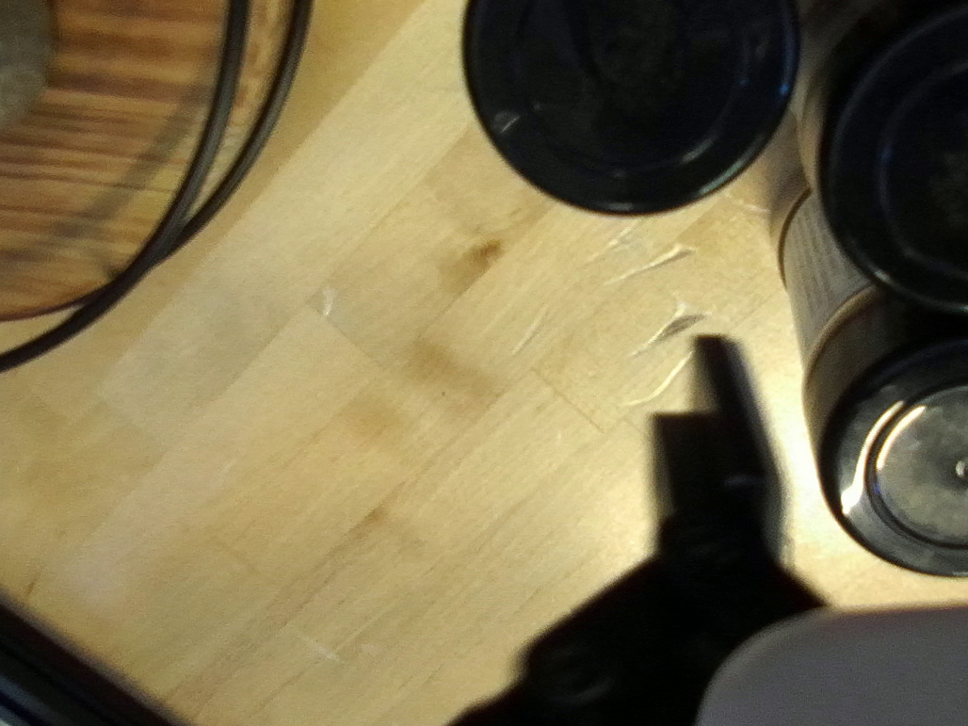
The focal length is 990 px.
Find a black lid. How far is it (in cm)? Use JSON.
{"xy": [634, 39], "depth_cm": 12.7}
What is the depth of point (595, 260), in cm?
25.6
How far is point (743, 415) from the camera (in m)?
0.126
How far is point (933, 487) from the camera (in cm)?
14.9
